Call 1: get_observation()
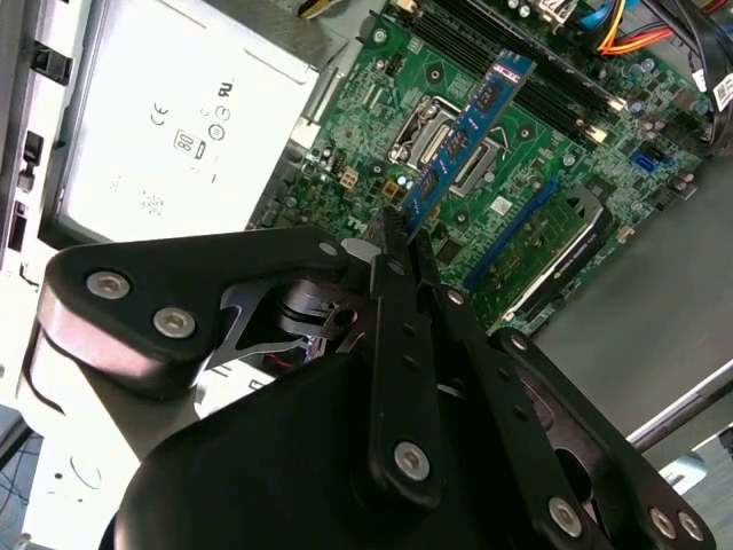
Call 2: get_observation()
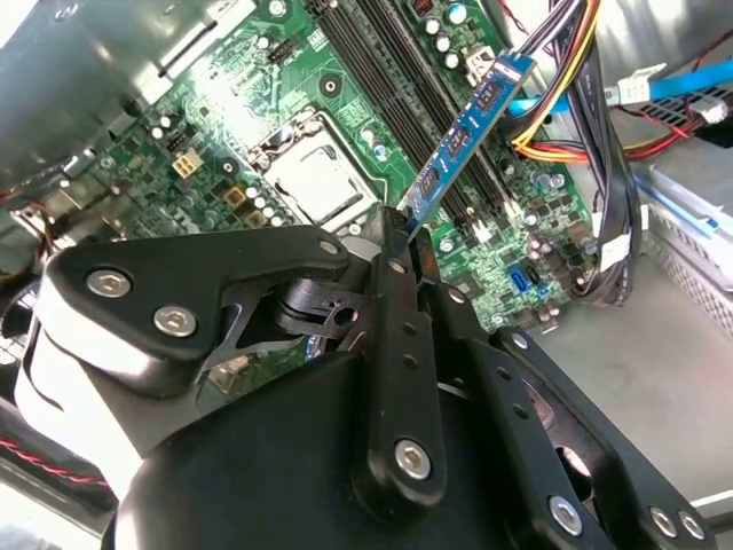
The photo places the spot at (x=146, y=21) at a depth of 154 mm.
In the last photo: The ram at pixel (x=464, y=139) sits 152 mm from the camera.
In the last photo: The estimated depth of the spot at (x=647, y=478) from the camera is 88 mm.
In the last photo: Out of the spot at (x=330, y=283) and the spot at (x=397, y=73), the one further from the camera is the spot at (x=397, y=73).
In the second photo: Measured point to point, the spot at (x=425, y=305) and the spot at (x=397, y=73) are 151 mm apart.
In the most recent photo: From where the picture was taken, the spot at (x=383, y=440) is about 66 mm away.
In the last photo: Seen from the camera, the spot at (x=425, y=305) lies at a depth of 128 mm.
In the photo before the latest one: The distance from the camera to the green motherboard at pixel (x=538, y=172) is 328 mm.
